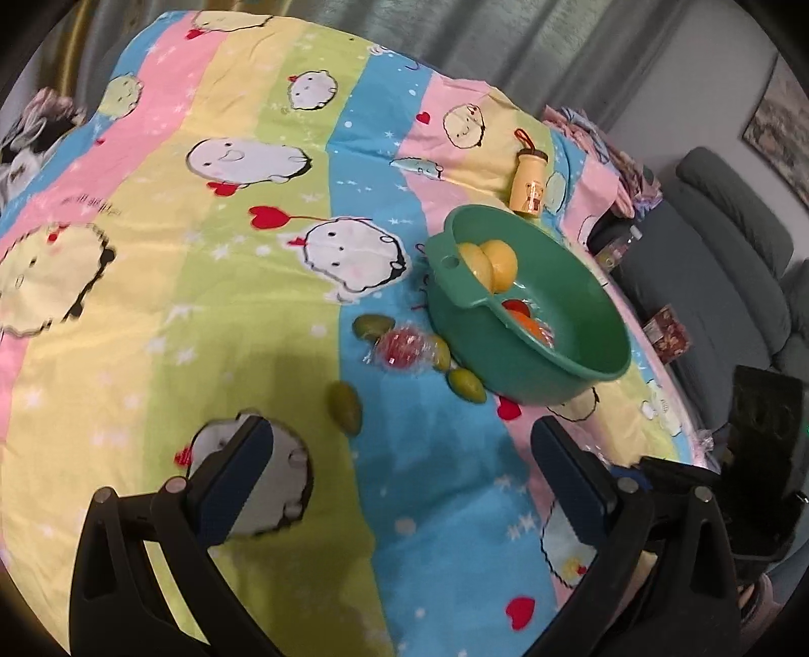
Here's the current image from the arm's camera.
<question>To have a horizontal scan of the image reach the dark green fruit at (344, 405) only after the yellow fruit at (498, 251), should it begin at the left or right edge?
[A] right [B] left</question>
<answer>[A]</answer>
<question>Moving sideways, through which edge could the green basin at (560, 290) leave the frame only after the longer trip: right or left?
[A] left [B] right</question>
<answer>[A]</answer>
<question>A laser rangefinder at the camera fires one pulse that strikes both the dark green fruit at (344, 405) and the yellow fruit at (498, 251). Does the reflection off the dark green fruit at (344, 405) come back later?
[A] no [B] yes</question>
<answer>[A]</answer>
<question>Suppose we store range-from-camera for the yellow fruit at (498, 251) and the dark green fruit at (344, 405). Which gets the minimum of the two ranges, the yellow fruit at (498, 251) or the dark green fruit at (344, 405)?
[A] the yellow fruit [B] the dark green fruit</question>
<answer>[B]</answer>
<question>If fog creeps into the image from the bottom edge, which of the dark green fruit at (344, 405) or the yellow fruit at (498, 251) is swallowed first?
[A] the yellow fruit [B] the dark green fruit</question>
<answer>[B]</answer>
